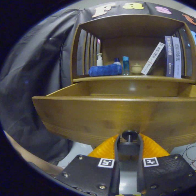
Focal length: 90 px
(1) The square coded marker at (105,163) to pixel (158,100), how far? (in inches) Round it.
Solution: They're about 4 in apart.
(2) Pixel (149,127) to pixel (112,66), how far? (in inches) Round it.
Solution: They're about 16 in apart.
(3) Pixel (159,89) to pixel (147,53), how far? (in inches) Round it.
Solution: They're about 15 in apart.
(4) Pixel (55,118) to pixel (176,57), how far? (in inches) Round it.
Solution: They're about 20 in apart.
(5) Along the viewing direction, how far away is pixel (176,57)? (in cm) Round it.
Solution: 24 cm.
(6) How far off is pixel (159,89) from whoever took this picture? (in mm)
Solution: Its depth is about 355 mm.
